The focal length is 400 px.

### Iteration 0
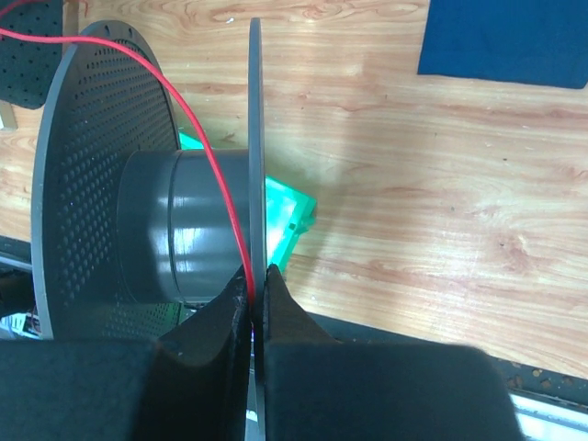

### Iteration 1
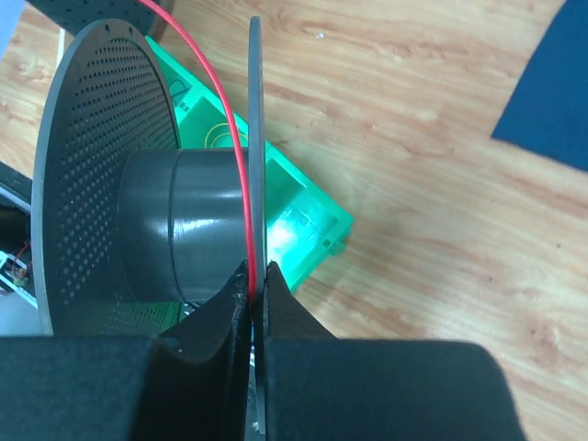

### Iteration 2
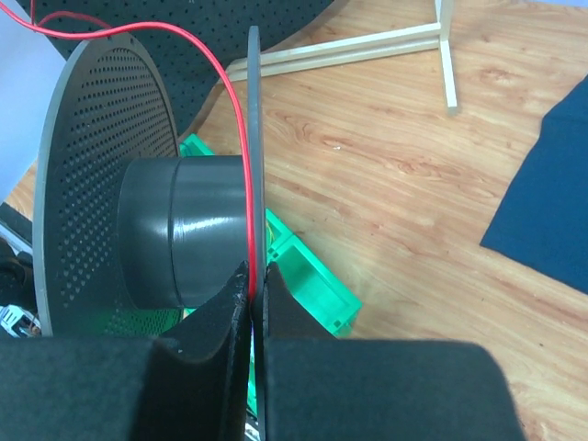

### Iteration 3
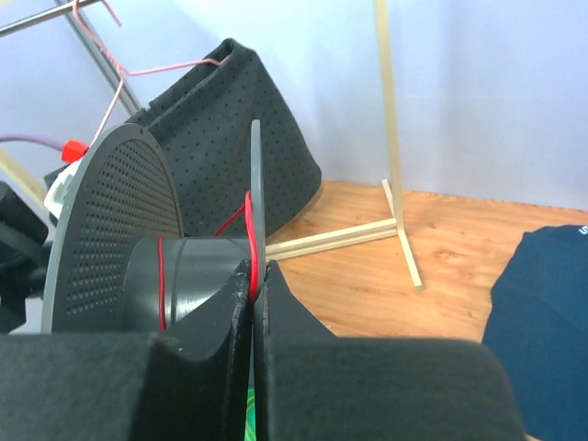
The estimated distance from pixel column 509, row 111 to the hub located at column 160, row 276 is 66.1 cm.
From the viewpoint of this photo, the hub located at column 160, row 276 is 16.7 cm away.
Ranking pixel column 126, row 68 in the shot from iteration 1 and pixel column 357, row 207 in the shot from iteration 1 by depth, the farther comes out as pixel column 357, row 207 in the shot from iteration 1.
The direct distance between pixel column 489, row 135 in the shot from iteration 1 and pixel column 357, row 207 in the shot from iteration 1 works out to 16.0 cm.
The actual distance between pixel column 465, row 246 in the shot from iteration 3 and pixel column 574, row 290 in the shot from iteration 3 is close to 17.8 cm.
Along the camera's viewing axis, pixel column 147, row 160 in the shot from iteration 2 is 18.1 cm out.
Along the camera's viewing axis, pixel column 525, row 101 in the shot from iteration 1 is 42.5 cm out.
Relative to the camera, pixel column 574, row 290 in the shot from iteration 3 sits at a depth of 62.4 cm.
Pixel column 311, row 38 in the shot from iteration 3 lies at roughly 68.4 cm from the camera.
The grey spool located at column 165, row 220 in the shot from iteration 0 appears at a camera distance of 15.7 cm.
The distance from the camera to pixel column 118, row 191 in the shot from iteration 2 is 16.4 cm.
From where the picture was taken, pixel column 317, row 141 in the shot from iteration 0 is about 47.8 cm away.
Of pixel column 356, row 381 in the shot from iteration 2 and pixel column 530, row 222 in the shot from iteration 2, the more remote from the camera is pixel column 530, row 222 in the shot from iteration 2.
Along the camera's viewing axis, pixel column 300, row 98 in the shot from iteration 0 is 48.0 cm out.
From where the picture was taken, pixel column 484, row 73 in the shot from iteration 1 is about 44.5 cm away.
